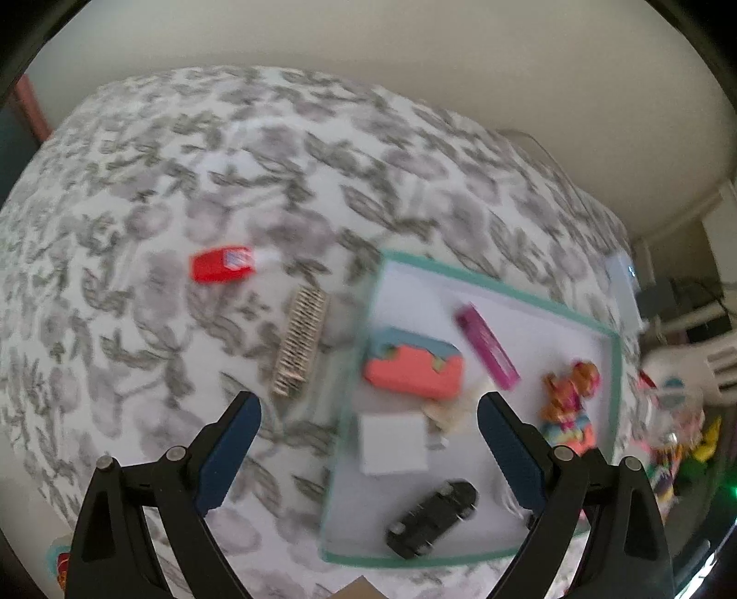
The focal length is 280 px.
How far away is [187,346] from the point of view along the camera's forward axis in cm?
19.1

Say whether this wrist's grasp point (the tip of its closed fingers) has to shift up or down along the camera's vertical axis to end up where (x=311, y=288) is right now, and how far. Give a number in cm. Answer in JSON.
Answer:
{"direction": "up", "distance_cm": 5.6}

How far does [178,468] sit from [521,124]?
1.716 ft

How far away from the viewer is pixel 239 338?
20.1cm

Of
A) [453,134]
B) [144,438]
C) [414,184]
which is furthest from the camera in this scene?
[453,134]

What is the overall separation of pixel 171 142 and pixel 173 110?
94mm

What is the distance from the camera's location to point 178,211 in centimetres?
21.9

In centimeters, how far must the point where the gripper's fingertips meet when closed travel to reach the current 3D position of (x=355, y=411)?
7.7

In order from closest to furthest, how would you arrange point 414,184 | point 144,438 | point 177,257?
1. point 144,438
2. point 177,257
3. point 414,184

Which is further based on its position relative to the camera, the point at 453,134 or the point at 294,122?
the point at 453,134

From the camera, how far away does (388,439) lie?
17.0 centimetres

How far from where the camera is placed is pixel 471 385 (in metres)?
0.22

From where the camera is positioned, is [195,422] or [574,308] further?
[574,308]

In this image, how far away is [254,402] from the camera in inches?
3.94

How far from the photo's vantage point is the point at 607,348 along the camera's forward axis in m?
0.25

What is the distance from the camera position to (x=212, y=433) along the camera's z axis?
7.6 cm

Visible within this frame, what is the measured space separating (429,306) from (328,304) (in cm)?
8.1

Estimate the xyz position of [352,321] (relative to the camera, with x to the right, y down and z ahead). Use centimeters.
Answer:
(-1.2, 0.4, 21.9)

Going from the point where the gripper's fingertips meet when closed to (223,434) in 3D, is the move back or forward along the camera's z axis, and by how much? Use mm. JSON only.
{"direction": "back", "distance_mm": 54}

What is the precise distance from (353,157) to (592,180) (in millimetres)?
429

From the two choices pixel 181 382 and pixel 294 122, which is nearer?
pixel 181 382

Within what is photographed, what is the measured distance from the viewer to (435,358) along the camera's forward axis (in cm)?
19.8

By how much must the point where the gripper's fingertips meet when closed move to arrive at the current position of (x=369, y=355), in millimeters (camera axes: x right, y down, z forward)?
(2, -7, 70)

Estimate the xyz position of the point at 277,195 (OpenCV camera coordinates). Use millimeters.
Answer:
(-84, -114, 238)

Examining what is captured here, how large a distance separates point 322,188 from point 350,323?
13.4cm

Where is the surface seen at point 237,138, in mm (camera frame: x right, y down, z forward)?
(-147, -202, 251)
